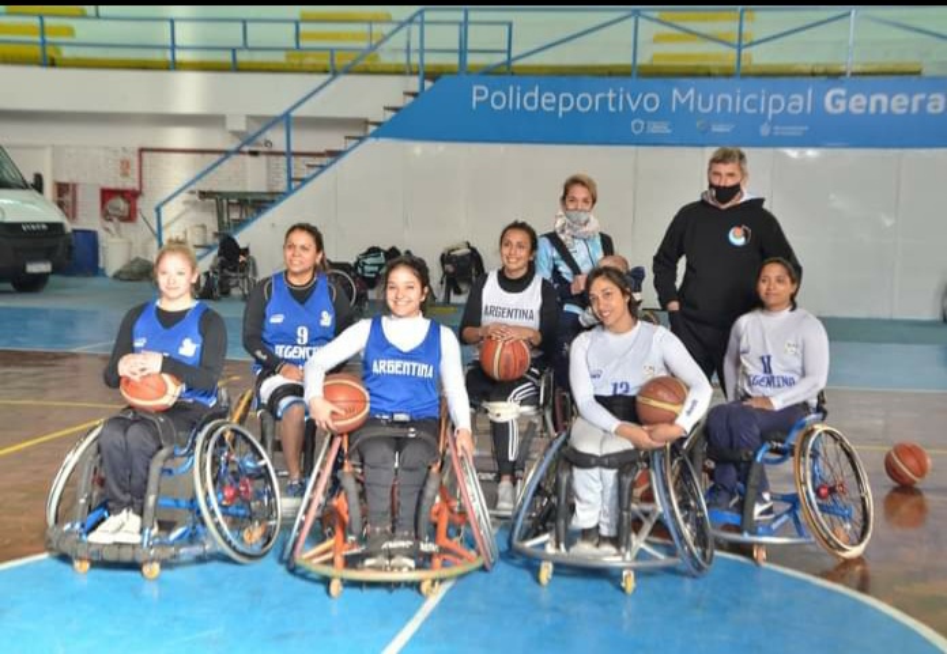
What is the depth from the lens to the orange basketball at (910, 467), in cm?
523.0
